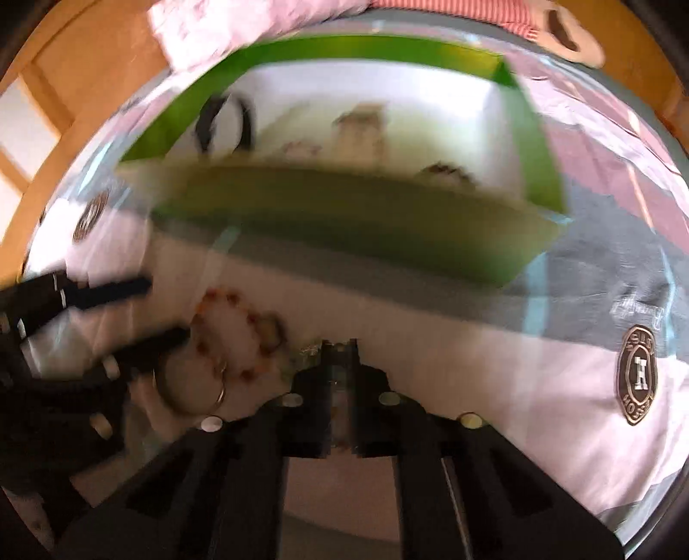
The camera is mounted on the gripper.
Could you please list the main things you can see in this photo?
Green and white box, bracelets, striped bedding, black gripper, round badges
Between the point at 503,315 and the box located at 344,224, how far is it? Report lengths in metres.
0.102
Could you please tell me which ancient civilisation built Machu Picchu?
The Inca
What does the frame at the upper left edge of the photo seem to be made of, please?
It seems to be made of wood.
Which of these is closer to the viewer: the point at 503,315 or the point at 260,60?
point at 503,315
Find the distance between the point at 525,175 and the camera. Report lengths in metres.
0.118
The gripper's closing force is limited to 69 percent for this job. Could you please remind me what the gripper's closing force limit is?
69 percent
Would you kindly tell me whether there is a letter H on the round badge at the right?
Yes, there is.
